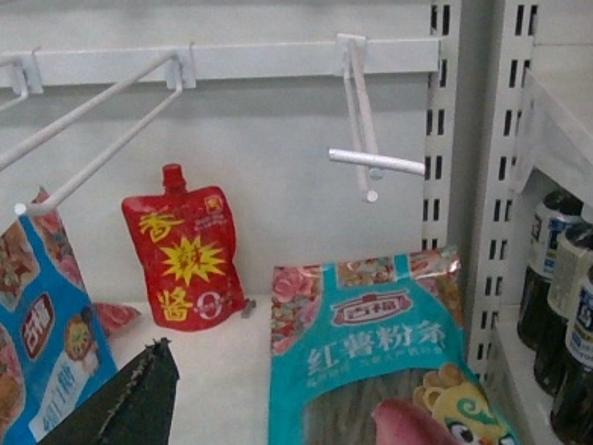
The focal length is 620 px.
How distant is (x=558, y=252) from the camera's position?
0.53m

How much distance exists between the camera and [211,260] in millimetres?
613

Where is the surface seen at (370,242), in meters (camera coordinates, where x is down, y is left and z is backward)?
(0.022, -0.081, -0.655)

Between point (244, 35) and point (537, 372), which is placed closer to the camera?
point (244, 35)

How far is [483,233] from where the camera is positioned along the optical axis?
0.65m

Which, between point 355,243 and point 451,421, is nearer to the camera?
point 451,421

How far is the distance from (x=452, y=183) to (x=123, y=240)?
354 mm

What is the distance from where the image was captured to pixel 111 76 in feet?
1.78

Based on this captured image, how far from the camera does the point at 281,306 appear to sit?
63.4 centimetres

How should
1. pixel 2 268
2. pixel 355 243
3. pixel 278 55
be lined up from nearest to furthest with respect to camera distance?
pixel 2 268 < pixel 278 55 < pixel 355 243

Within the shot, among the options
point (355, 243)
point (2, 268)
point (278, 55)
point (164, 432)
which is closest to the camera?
point (164, 432)

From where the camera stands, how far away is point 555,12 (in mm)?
530

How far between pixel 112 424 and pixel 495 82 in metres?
0.56

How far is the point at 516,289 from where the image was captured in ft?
2.23

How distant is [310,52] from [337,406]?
300 mm

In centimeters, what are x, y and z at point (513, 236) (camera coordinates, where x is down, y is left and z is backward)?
(1.5, -23.8, -64.5)

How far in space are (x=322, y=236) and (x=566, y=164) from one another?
275 millimetres

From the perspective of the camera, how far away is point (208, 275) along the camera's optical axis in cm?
61.8

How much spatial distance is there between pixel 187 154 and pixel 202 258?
0.10 meters

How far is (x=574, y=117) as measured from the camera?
43.5 centimetres

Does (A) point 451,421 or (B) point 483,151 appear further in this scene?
(B) point 483,151

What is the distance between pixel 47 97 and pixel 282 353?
316mm

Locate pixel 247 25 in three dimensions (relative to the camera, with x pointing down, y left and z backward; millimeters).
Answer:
(-173, 42, -539)
